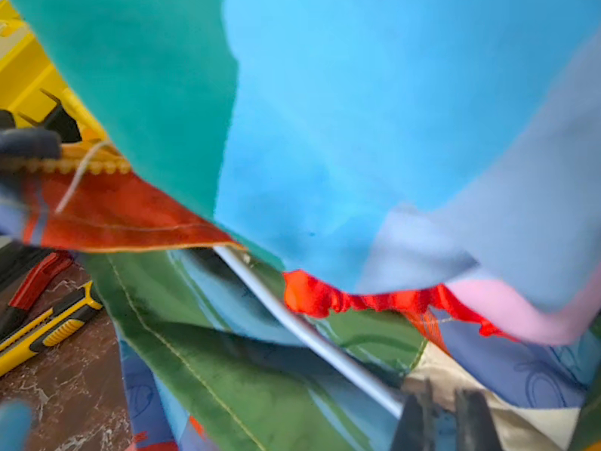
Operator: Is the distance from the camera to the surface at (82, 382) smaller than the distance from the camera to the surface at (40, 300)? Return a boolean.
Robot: true
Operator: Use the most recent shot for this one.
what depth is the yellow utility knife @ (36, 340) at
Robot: 58.9 cm
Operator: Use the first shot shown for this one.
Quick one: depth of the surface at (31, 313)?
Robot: 64.4 cm
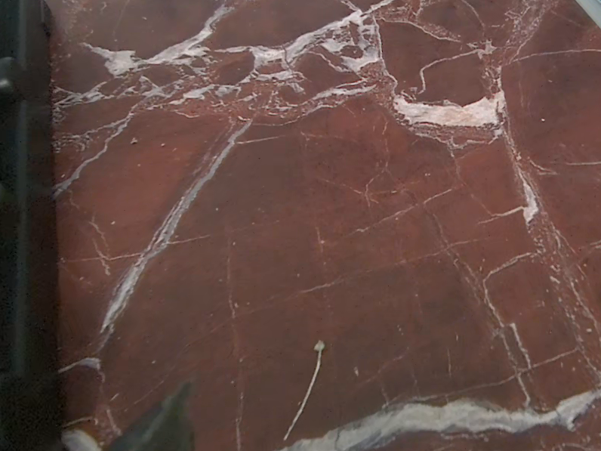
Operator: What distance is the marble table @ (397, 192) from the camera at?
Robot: 25.4 cm
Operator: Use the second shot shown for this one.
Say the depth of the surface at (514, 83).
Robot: 28.1 cm
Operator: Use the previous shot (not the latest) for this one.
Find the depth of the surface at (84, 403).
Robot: 54.0 cm
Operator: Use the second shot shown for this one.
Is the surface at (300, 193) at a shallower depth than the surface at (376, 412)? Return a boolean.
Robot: false
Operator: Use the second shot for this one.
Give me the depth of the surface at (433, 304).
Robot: 22.1 cm
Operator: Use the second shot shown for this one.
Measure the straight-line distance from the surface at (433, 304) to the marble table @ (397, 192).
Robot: 5.8 cm
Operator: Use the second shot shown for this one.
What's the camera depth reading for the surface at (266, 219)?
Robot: 25.8 cm
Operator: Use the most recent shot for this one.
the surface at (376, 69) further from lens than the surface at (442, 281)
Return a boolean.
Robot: true
